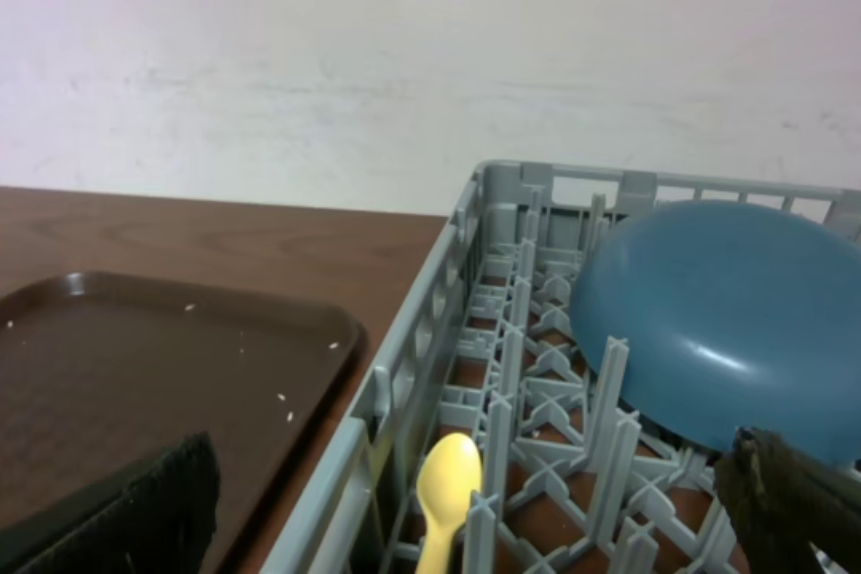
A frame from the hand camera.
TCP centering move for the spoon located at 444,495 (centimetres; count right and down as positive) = -0.9, 12.5
